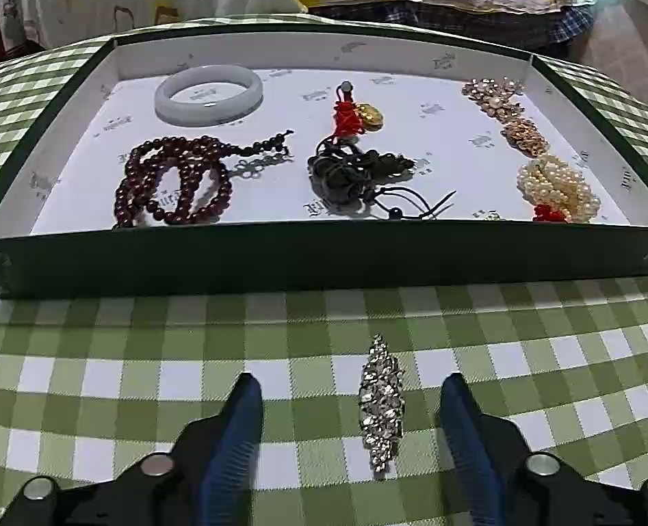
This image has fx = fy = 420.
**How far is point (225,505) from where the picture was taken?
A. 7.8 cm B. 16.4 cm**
A

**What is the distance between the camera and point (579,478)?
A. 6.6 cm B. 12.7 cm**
A

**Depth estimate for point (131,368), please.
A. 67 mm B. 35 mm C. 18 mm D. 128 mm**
D

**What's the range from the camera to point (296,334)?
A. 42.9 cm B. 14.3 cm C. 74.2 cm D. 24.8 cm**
B

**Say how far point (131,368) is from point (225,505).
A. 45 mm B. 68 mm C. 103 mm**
B

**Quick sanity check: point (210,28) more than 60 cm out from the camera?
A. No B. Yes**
A

